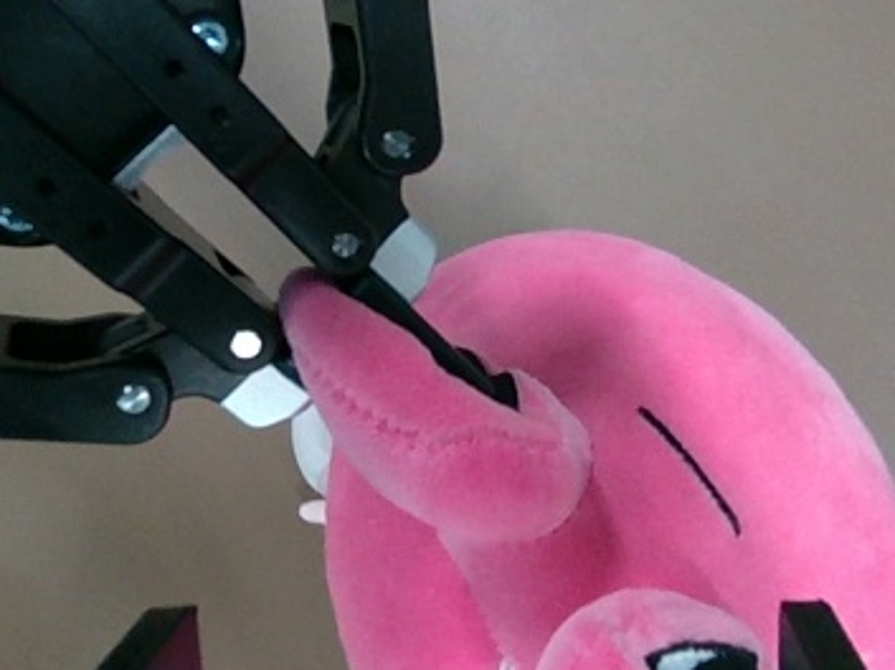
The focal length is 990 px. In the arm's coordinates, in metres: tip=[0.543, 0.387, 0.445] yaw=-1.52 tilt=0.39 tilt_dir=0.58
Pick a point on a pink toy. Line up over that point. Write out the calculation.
Pink toy: at (564, 572)
Spot straight below the gripper: (541, 592)
Offset right in the image: about 0.004 m
Offset up in the image: about 0.004 m
Image right, in the arm's axes = (cos(yaw), sin(yaw)) = (cos(-1.52), sin(-1.52)) = (0.051, -0.999)
Image up, in the arm's axes = (-sin(yaw), cos(yaw)) = (0.999, 0.051)
Move = offset right * image right + offset up * image up = 0.004 * (0.051, -0.999) + 0.004 * (0.999, 0.051) = (0.004, -0.004) m
New position = tip + move = (0.543, 0.387) + (0.004, -0.004) = (0.547, 0.383) m
Length of the move = sqrt(0.004^2 + (-0.004)^2) = 0.006 m
Lined up before moving (within 0.02 m)? 0.006 < 0.02, so yes
